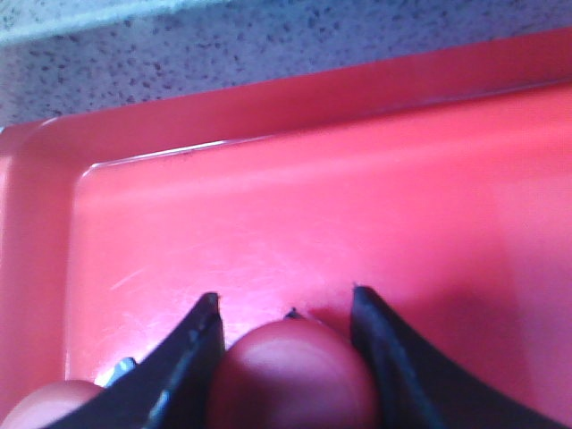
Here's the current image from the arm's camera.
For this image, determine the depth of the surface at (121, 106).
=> About 16.4 cm.
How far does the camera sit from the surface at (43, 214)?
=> It's 19.6 cm away.
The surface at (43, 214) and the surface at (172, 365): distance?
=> That's roughly 14.7 cm.
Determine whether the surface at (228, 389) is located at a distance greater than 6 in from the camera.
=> No.
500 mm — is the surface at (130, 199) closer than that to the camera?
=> Yes.
